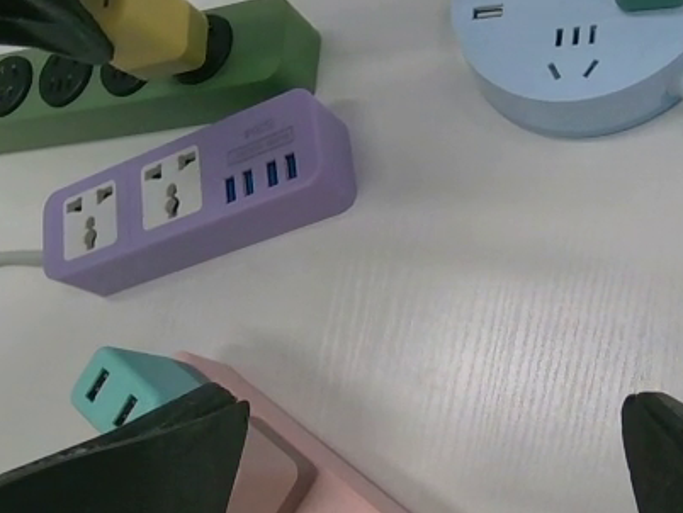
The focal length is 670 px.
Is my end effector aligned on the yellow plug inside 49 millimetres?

no

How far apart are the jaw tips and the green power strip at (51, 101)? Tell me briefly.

Roughly 314 millimetres.

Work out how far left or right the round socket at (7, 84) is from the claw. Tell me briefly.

For the round socket at (7, 84): 238 millimetres to the left.

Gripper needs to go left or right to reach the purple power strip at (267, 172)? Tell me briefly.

Going by the photo, left.

